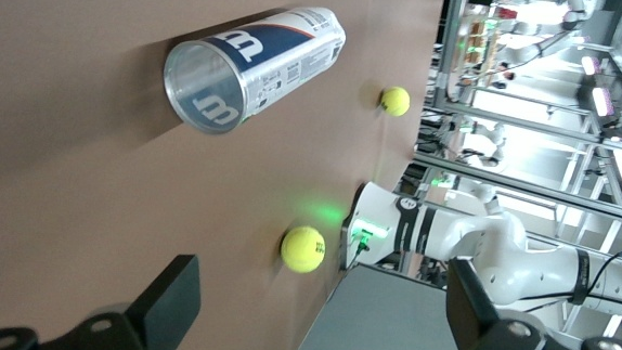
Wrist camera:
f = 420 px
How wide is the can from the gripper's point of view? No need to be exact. 7cm
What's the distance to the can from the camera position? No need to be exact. 34cm
